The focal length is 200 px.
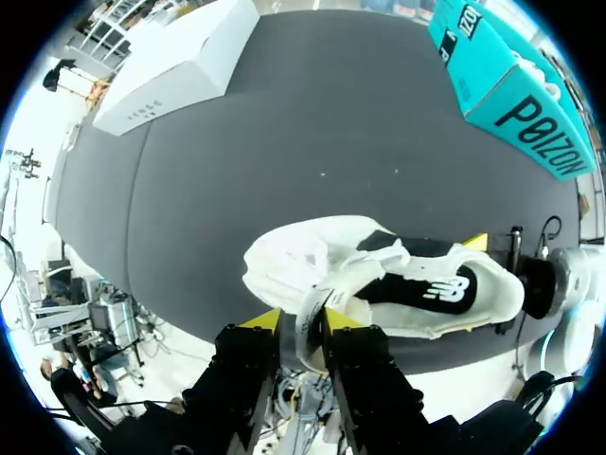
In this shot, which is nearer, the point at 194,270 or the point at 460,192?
the point at 460,192

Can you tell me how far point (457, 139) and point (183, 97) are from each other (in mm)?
444

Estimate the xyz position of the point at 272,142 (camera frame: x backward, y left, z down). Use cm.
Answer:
(-24.2, 4.1, -11.8)

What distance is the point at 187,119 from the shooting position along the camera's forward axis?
267 millimetres

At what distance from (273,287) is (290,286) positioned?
0.054 ft

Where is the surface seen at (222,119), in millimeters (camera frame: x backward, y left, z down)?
(-255, 126, -173)

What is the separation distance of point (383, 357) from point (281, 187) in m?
0.212

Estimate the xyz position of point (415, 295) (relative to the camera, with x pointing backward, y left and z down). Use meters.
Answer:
(-0.182, -0.119, 0.067)

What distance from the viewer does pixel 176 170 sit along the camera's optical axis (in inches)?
10.51

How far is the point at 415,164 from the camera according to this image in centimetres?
21.5

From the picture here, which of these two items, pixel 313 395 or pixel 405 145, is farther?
pixel 313 395

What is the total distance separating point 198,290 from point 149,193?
199 mm

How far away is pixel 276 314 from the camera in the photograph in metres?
0.101

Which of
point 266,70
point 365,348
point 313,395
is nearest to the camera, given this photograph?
point 365,348

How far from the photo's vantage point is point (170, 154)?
27.0 centimetres

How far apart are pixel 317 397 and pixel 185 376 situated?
1179 millimetres

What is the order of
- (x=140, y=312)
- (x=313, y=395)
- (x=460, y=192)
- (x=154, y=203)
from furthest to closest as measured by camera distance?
1. (x=140, y=312)
2. (x=313, y=395)
3. (x=154, y=203)
4. (x=460, y=192)

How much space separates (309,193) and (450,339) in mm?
295

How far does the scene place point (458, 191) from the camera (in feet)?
0.672

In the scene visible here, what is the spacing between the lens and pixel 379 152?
0.728ft

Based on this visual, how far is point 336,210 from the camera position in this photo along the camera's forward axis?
0.230 metres

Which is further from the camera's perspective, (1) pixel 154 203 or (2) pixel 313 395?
(2) pixel 313 395

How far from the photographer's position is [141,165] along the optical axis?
284 mm
